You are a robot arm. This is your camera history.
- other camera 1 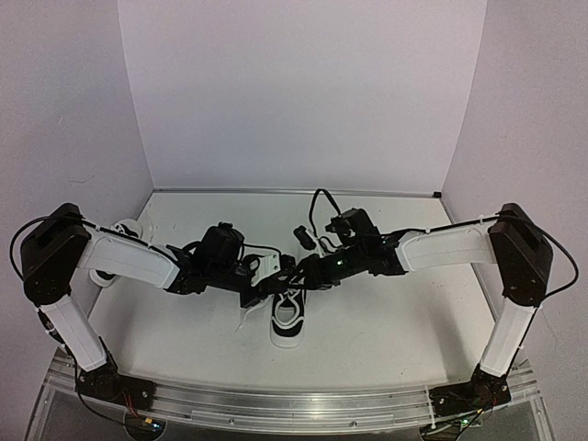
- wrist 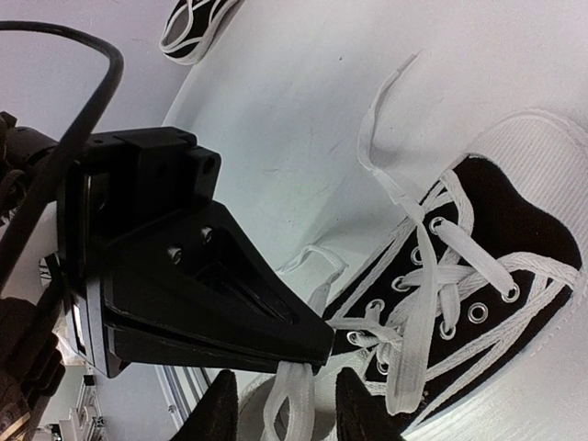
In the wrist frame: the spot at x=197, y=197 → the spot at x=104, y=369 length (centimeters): 8.5
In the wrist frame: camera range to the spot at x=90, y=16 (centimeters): 37.6
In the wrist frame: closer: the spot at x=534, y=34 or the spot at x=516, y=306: spot at x=516, y=306
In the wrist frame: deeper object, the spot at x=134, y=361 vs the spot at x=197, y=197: spot at x=197, y=197
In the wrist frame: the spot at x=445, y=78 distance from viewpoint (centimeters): 18.1
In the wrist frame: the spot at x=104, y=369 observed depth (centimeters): 10.9
